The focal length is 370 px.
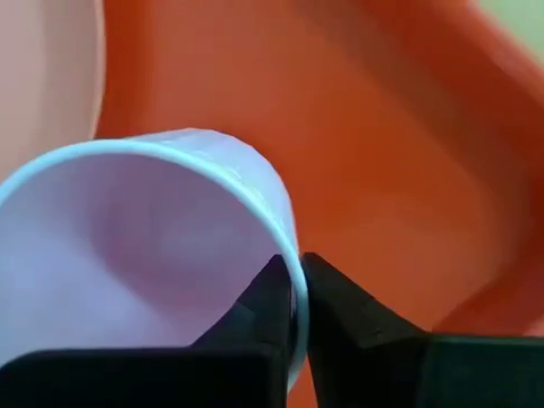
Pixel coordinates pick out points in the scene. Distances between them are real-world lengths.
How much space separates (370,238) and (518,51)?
0.09 metres

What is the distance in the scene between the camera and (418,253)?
0.551ft

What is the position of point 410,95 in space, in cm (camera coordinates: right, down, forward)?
(5.7, -4.4, 15.2)

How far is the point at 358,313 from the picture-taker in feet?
0.23

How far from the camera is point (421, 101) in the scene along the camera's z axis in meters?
0.15

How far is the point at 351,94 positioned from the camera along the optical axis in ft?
0.51

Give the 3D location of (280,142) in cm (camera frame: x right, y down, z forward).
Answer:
(0.4, -2.8, 16.4)

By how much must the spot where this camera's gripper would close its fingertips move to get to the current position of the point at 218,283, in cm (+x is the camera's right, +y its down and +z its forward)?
(-2.9, 1.5, 4.6)

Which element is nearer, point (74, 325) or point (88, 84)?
point (74, 325)

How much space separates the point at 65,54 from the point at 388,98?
146mm

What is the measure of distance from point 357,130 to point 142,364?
0.465 feet

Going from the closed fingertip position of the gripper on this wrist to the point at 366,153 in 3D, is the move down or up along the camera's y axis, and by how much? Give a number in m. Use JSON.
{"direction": "up", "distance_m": 0.041}

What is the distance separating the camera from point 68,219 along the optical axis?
0.12 meters

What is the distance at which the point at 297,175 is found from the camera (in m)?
0.17

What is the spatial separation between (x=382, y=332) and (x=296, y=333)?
0.03m

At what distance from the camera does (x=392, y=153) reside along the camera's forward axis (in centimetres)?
15.9

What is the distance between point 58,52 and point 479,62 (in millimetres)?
178

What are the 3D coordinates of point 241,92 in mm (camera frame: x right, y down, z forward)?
(-13, -49, 162)

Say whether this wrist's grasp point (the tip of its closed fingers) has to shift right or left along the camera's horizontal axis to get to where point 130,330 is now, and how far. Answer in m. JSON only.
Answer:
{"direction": "left", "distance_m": 0.058}

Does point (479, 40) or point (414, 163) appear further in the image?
point (414, 163)

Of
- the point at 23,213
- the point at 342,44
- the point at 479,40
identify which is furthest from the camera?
the point at 342,44

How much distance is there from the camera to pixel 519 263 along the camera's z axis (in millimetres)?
160

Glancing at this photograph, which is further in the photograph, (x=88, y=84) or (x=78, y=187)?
(x=88, y=84)

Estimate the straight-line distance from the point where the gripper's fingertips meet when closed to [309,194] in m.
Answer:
0.06

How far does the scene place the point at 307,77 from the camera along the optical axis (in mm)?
156

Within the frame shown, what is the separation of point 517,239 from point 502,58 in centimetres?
7.6

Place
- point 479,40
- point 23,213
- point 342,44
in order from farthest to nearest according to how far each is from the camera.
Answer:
point 342,44 → point 479,40 → point 23,213
